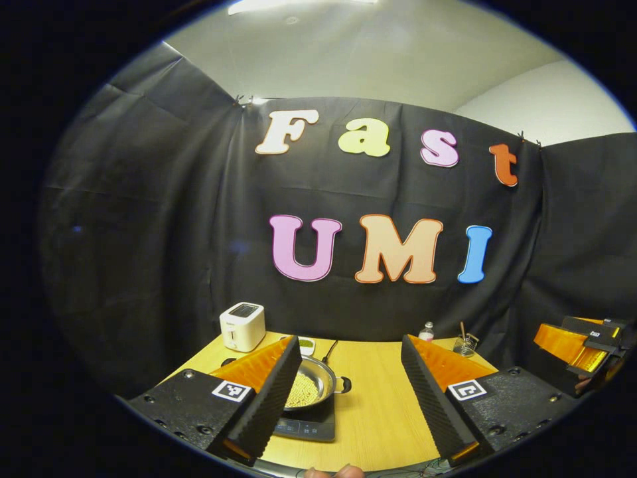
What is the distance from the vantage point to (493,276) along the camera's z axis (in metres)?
0.686

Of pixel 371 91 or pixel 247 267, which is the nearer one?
pixel 247 267

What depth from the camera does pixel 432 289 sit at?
0.759 metres

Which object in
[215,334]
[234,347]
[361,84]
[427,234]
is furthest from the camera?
[361,84]

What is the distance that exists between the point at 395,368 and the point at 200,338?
2.820 ft

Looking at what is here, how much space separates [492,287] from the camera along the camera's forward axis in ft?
2.221

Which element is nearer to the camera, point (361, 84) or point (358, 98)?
point (358, 98)

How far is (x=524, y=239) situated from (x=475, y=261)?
29.3 centimetres

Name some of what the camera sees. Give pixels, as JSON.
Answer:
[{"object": "pot", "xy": [310, 388]}, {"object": "induction cooktop", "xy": [308, 426]}]

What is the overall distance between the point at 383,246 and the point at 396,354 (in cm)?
50.0

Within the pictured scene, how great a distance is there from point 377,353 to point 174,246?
93.7cm

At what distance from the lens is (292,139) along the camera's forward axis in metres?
0.862

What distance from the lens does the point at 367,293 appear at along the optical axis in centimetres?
79.8

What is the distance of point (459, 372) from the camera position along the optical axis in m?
0.068

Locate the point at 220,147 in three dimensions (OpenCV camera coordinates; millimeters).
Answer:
(-497, -497, 871)

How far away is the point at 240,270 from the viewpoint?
2.897 feet

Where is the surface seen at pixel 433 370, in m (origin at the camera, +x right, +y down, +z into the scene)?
(0.056, 0.078, 0.077)

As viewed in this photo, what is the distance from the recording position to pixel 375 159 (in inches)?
31.28
